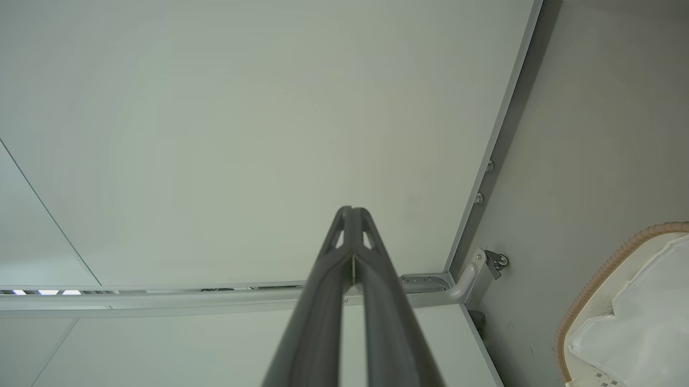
1. Measure the spot at (x=498, y=195) to the spot at (x=464, y=58), straight line.
[A] 15 in
[B] 10 in
[A]
2. Measure how far the spot at (x=308, y=106) and the spot at (x=293, y=263) are from each other.
[A] 27 in
[B] 19 in
[B]
3. Estimate the real-world distance between the spot at (x=410, y=142) and the spot at (x=114, y=84).
[A] 37 in
[B] 25 in
[B]
